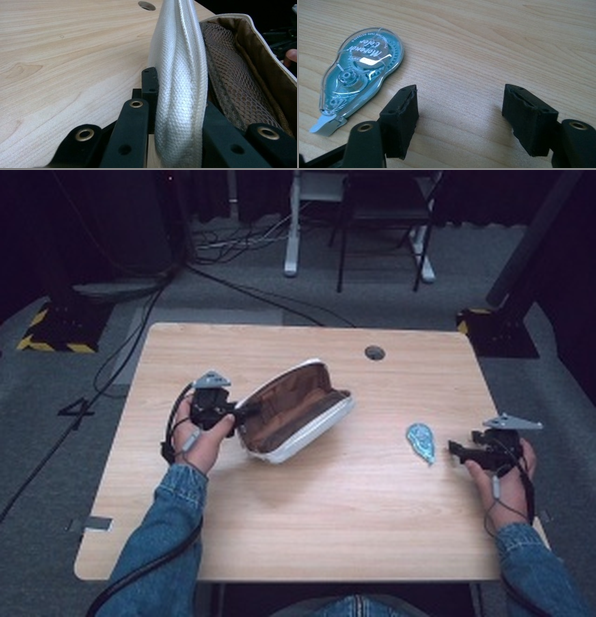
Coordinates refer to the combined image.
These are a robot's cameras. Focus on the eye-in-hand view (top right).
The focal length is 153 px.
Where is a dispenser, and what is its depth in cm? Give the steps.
Position in the image: (363, 70)
Opposite edges: (319, 116), (389, 31)
Size in the image = √((389 − 319)² + (116 − 31)²) = 110 px
True size ≈ 8.4 cm
Depth = focal length × true size ÷ size in the image = 153 × 8.4 ÷ 110 = 11.7 cm
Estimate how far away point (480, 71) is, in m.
0.131
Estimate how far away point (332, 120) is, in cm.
9.6
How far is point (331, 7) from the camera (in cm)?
17.6
